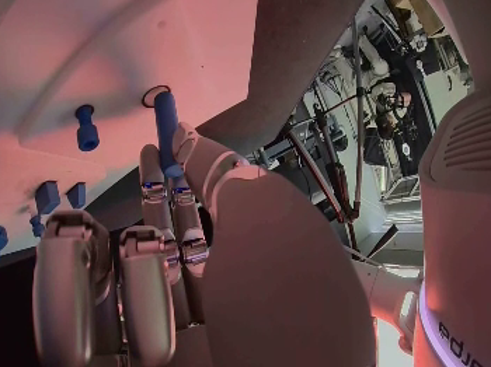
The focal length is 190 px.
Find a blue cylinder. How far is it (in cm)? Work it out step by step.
Pixel: (87, 135)
Edges: (85, 105), (89, 150)
Apparent size = sqrt((89 - 85)^2 + (150 - 105)^2) = 45 px
Real size: about 2.3 cm
Depth = focal length * real size / apparent size = 190 * 2.3 / 45 = 9.7 cm
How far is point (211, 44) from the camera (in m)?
0.111
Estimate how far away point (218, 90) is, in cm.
17.2
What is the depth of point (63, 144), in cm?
10.3
